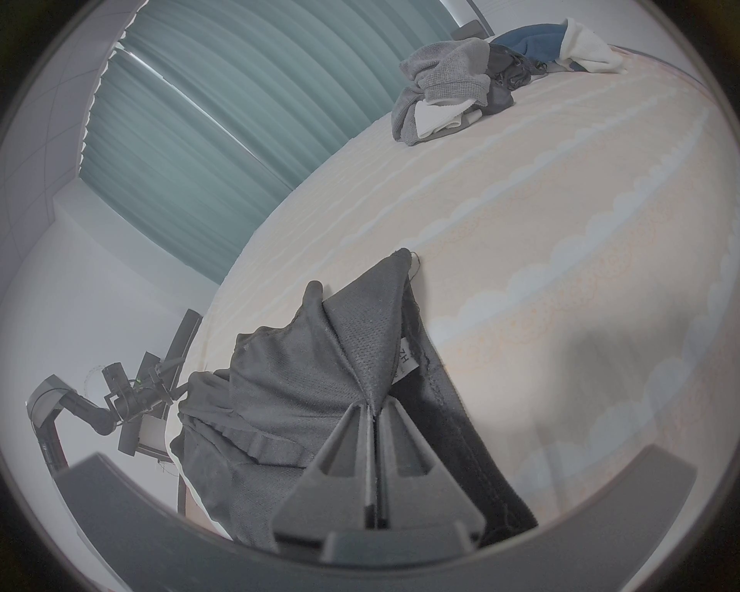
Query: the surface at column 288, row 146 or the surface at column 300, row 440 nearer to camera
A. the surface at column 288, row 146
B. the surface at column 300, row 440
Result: B.
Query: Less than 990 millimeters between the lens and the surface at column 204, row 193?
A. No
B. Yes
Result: A.
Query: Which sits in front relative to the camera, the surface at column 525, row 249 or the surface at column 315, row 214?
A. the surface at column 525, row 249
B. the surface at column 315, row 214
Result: A.
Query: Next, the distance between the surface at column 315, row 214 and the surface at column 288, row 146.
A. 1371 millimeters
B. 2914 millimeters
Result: A.
